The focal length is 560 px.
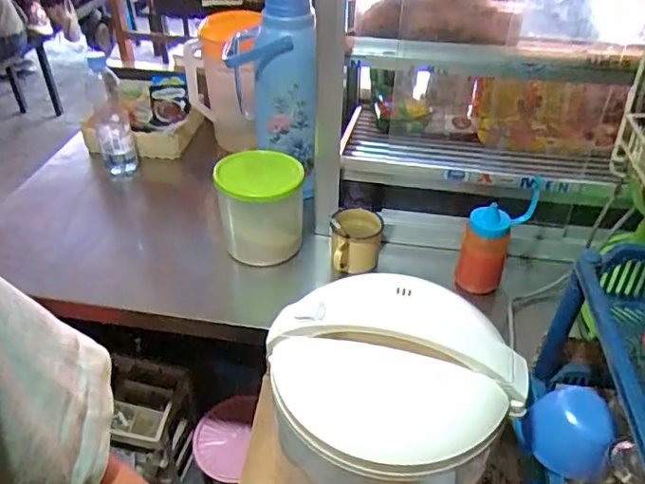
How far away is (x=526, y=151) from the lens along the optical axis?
101.0cm

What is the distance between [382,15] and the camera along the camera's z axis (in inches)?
36.27

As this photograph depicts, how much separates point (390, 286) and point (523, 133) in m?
0.559

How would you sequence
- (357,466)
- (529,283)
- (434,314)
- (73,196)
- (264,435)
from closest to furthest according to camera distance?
(357,466)
(434,314)
(264,435)
(529,283)
(73,196)

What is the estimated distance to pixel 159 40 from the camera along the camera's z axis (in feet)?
4.890

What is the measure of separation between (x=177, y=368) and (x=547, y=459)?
87.8cm

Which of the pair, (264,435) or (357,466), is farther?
(264,435)

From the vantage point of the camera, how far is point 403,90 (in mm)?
1072

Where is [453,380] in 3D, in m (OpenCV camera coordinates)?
(0.133, 0.140, 0.563)

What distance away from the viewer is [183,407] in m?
1.319

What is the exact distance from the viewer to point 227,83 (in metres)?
1.126

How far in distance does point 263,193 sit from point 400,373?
1.256 feet

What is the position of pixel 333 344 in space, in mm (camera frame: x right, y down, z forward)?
(12, 108, 590)

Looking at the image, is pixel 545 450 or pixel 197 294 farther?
pixel 197 294

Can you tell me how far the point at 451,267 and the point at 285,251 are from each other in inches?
11.32

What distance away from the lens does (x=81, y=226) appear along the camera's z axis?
1097 millimetres

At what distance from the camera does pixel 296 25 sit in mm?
926

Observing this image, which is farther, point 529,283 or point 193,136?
point 193,136

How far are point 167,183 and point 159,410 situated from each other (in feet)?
1.646

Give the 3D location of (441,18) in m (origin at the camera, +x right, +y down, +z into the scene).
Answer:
(0.193, -0.362, 0.900)

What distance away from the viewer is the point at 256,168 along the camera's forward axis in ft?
2.996

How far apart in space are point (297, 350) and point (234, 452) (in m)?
0.697

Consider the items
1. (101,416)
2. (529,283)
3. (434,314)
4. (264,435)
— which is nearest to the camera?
(101,416)
